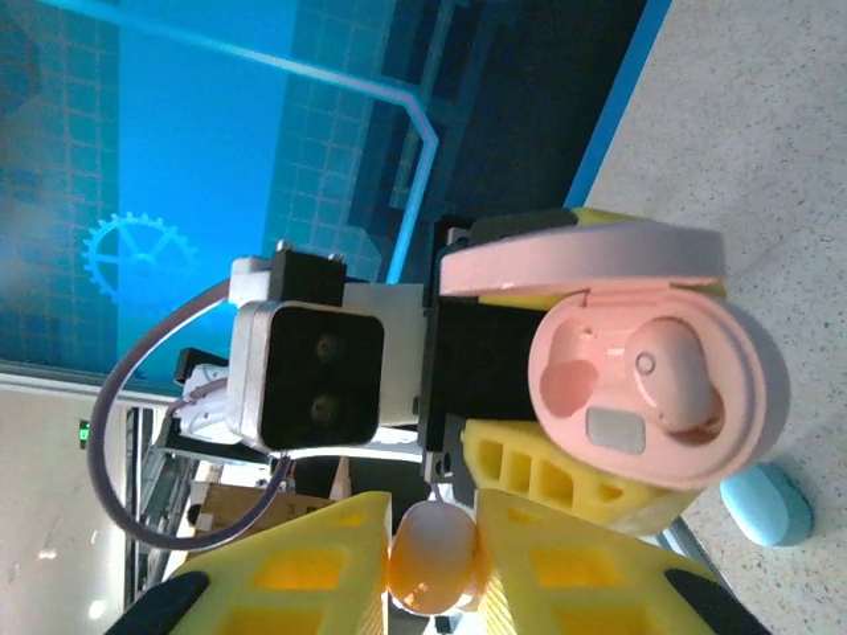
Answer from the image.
To slide the pink case at (622, 274) toward the centre of the photo, which side of it should you push on, left or right?

right

Would nudging the camera leftward bring the pink earbud at (666, 360) closer to the middle of the view?

no

